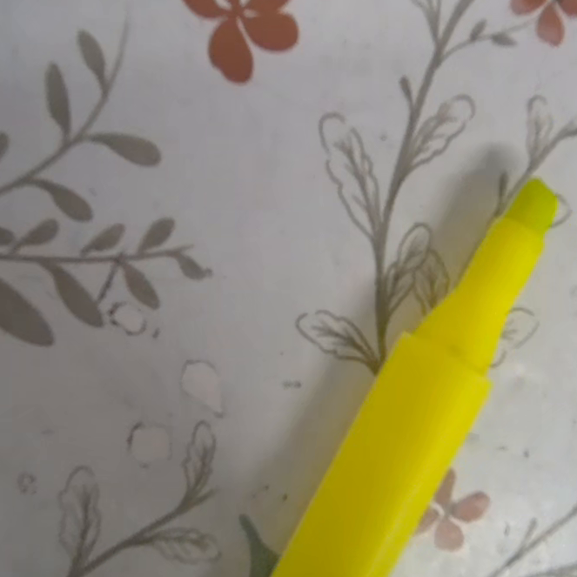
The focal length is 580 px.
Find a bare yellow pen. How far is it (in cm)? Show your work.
Location: (419, 409)
Endpoints: (312, 500), (403, 548)
Apparent span = √((403 − 312)² + (548 − 500)²) = 103 px
Real span ≈ 1.4 cm
Depth = focal length × real span / apparent span = 580 × 1.4 / 103 = 7.9 cm
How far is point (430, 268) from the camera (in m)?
0.086
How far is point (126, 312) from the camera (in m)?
0.082
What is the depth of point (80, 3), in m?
0.074
